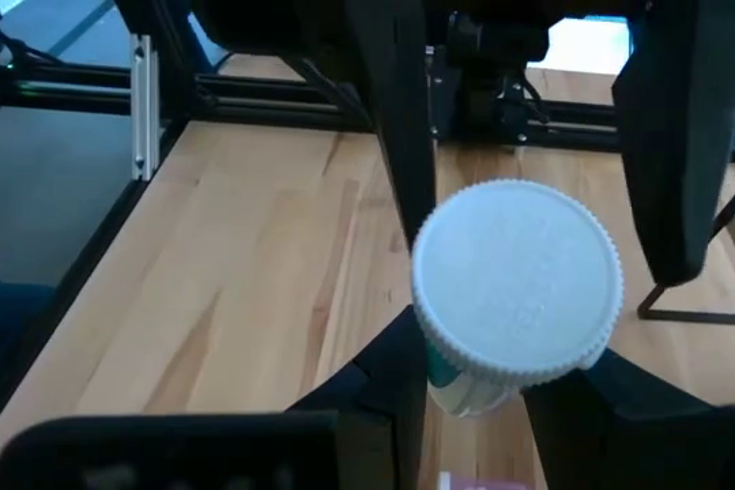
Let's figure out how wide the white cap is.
2.9 cm
